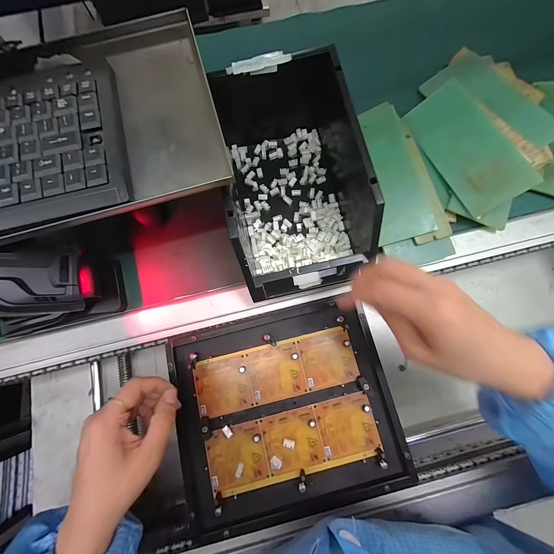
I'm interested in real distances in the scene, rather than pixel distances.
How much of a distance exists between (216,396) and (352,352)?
0.616 feet

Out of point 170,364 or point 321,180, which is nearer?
point 170,364

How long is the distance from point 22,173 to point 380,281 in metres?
0.309

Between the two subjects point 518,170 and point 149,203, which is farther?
point 518,170

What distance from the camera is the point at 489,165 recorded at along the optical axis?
1.085ft

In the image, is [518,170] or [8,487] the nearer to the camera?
[518,170]

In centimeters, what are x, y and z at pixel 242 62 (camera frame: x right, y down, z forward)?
(-3.8, -23.4, 26.8)

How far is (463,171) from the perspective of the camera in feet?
1.145

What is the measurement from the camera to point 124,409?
8.84 inches

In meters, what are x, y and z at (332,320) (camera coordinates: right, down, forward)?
(0.076, 0.060, 0.334)

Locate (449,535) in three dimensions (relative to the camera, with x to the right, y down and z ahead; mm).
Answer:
(153, 229, 217)

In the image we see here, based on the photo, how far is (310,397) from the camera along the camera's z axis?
31.8 cm

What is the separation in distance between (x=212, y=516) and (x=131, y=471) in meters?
0.148

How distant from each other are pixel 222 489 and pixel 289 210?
366 millimetres

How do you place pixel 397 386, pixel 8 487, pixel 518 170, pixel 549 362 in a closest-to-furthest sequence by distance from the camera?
pixel 549 362, pixel 518 170, pixel 397 386, pixel 8 487

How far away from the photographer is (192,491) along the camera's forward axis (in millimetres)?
292

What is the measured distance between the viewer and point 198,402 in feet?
1.042

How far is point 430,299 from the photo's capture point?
0.177 meters

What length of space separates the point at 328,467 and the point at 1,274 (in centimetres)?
39.2

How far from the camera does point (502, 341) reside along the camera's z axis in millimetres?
178

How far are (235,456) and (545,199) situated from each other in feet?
1.847

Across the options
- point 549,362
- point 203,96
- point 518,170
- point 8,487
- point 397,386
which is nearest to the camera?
point 549,362

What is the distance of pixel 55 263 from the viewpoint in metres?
0.238
